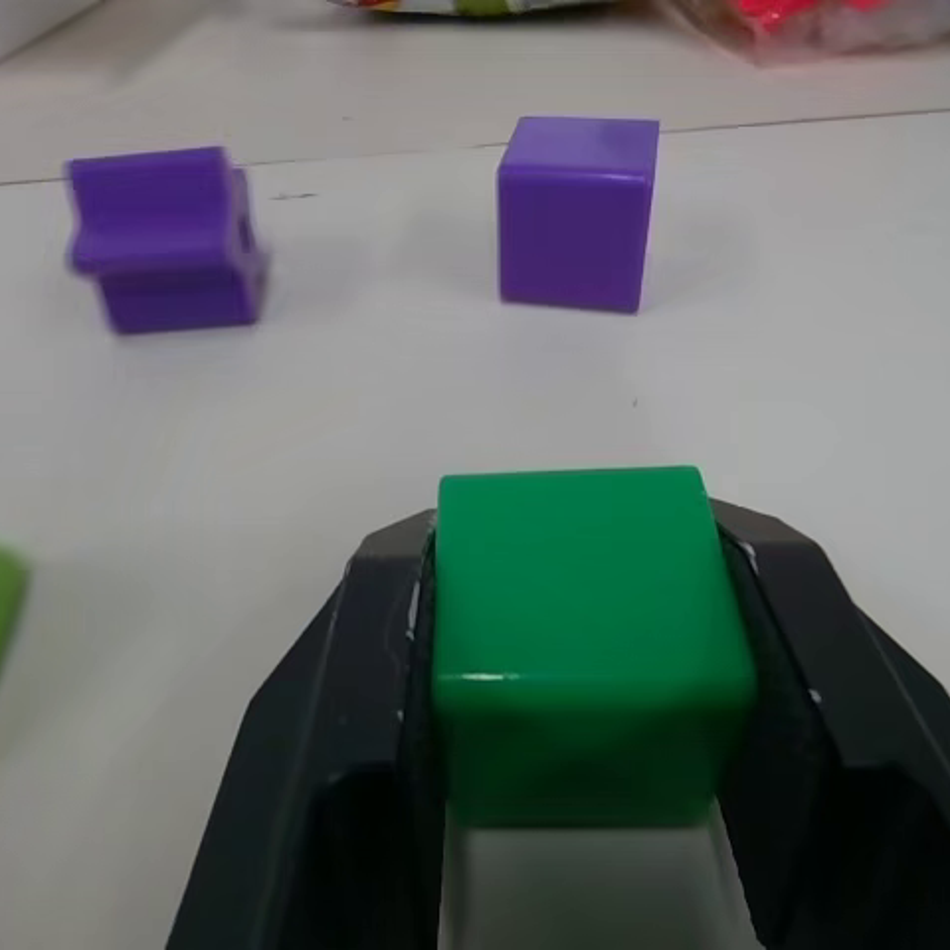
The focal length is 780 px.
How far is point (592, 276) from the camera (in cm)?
16.2
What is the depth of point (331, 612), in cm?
6.9
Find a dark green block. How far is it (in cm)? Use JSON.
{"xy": [592, 667], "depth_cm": 6.8}
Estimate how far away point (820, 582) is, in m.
0.067
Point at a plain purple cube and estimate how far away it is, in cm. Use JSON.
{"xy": [574, 177], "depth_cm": 14.8}
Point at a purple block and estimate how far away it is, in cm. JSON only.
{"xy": [165, 242], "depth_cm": 15.2}
